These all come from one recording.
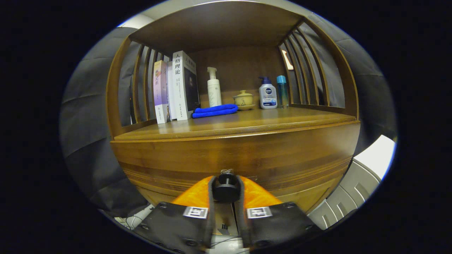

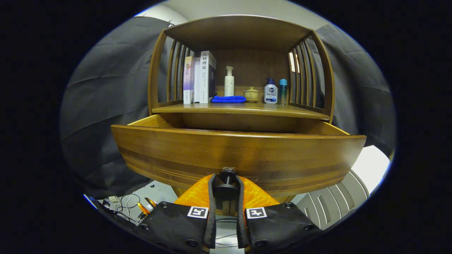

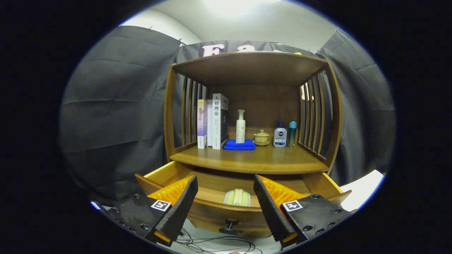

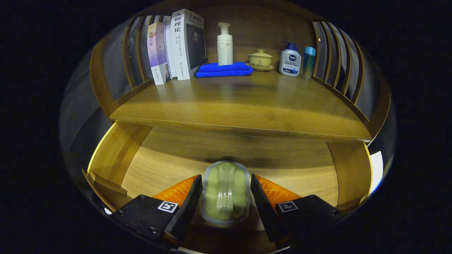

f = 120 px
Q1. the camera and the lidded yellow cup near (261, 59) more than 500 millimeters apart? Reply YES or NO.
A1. NO

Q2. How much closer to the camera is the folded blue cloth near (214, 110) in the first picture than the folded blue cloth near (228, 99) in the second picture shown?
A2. 109 millimeters

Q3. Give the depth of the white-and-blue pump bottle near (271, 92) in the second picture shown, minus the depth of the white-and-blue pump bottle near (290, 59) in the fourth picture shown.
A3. 245 millimeters

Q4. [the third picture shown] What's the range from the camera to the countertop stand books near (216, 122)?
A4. 482 millimeters

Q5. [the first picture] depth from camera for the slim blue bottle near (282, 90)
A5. 372 millimeters

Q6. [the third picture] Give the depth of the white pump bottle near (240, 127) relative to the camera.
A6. 534 millimeters

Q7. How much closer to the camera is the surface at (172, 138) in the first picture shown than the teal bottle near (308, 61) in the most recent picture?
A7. 63 millimeters

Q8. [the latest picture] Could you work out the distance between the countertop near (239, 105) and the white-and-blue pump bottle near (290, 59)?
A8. 267 millimeters

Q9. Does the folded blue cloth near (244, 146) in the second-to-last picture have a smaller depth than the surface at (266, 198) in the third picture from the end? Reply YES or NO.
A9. NO

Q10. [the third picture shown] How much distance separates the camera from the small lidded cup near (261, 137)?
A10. 524 millimeters

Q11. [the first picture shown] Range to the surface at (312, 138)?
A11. 134 millimeters

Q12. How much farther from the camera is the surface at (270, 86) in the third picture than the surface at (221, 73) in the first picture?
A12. 130 millimeters

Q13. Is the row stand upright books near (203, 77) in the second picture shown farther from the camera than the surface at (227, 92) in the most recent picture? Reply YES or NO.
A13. YES

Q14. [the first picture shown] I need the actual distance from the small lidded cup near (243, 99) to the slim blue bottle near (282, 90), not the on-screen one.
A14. 156 millimeters

